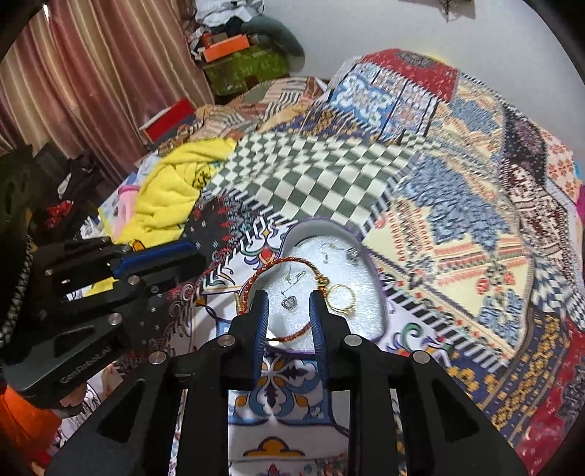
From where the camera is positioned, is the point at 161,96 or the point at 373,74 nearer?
the point at 373,74

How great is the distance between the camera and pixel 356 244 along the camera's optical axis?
0.156 meters

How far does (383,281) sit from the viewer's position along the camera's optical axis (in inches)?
6.41

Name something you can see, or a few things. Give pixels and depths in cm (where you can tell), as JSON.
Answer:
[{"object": "small silver crown charm", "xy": [289, 303], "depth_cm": 15.2}, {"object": "shallow heart-shaped box", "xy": [378, 293], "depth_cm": 13.7}, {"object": "patchwork bedspread", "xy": [457, 256], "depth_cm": 13.9}, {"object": "red-and-gold braided cord bracelet", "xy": [293, 261]}, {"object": "gold ring", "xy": [342, 297]}]

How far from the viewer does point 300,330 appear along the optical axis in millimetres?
137

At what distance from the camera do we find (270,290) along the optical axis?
0.163 meters

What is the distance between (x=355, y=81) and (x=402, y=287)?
0.439 metres

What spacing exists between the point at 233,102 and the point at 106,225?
0.779 metres

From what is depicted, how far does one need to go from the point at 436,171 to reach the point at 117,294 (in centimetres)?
28.0

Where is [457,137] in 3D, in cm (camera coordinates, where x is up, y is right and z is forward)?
(20.0, 33.1, 30.6)

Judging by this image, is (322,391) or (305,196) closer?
(322,391)

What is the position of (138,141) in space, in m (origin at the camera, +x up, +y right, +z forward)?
(0.726, -1.059, 1.254)

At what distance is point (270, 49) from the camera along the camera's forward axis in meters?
1.093

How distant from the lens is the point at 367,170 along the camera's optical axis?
190 mm

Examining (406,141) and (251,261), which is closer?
(251,261)

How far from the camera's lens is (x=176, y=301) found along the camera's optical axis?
212mm

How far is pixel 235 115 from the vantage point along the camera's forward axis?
0.750 metres

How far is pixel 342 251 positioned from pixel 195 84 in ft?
5.777
